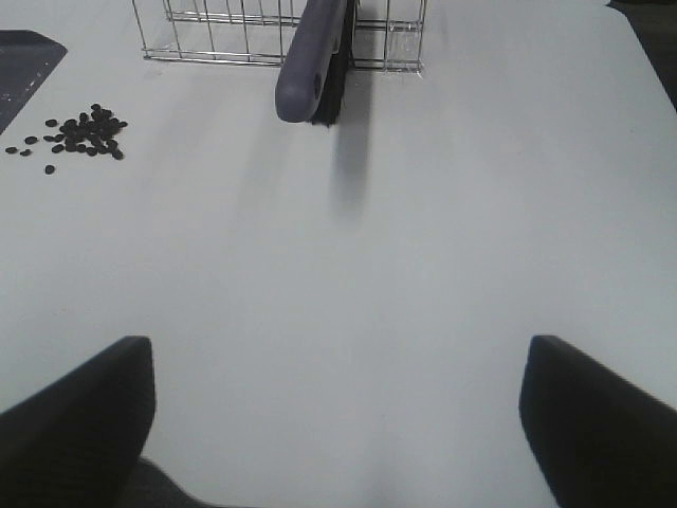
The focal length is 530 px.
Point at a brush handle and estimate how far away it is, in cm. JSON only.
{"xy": [302, 78], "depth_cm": 34.0}
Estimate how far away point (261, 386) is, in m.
0.35
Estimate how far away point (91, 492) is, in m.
0.09
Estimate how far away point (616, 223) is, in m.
0.44
